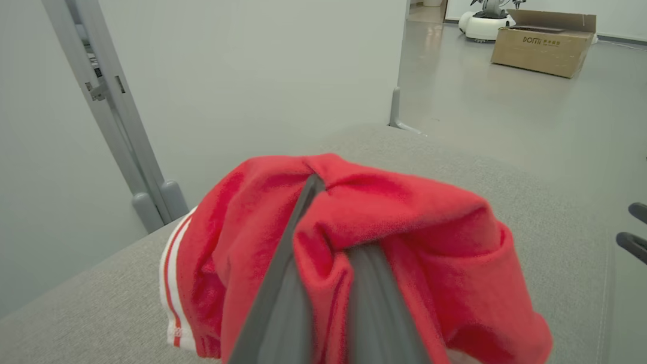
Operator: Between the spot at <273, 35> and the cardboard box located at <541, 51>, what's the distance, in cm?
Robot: about 224.1 cm
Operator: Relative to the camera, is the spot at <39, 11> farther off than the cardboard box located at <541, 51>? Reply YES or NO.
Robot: NO
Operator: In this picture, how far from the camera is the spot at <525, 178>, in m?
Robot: about 0.531 m
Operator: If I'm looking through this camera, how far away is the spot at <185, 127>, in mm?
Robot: about 686 mm
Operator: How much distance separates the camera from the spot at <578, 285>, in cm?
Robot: about 35.2 cm
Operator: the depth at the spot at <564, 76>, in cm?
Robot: about 205.2 cm
